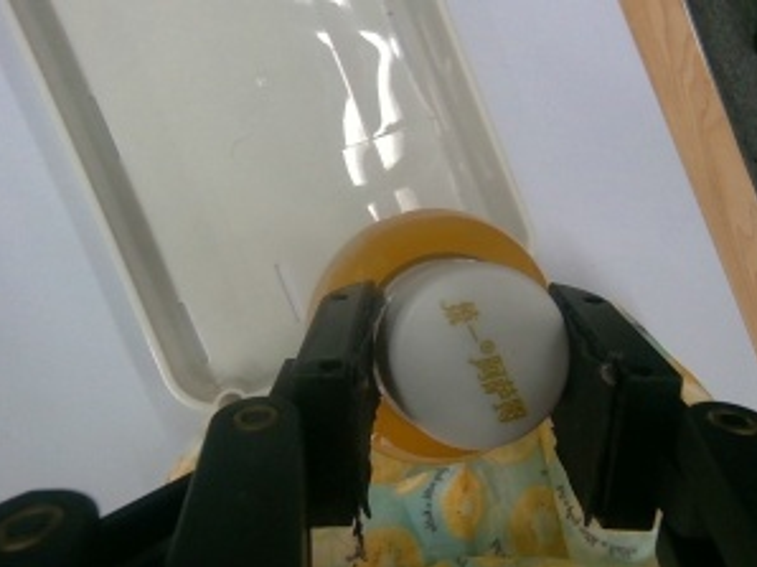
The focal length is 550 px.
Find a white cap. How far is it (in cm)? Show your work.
Pixel: (471, 336)
Edges: (377, 354), (567, 354)
Size in pixels = 567 - 377 = 190 px
True size ≈ 3.2 cm
Depth = focal length × true size / size in pixels = 550 × 3.2 / 190 = 9.3 cm
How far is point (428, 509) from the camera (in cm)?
33.0
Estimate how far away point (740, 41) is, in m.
1.183
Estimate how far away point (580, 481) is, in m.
0.087
